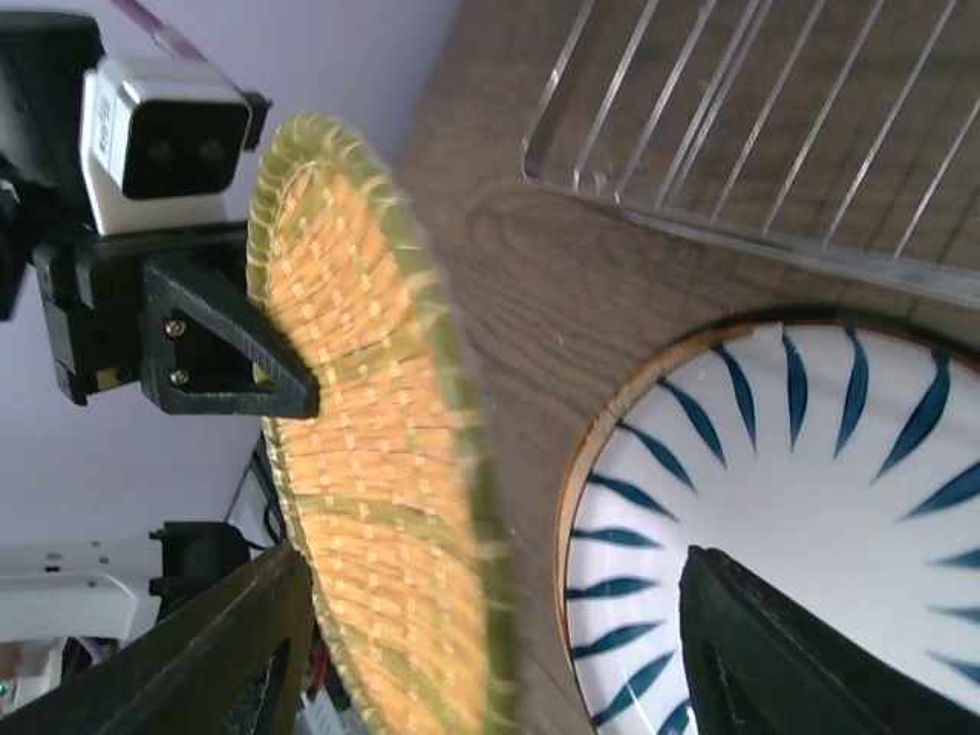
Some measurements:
<question>Splitting the photo down the middle, which half would be wrong to throw away if the part of the dish rack seen at (793, 130) is needed, right or left?</question>
<answer>right</answer>
<question>Suppose the image is cut in two down the middle and only the left piece is saved. Is the part of the dish rack seen at (793, 130) in the saved piece?</question>
<answer>no</answer>
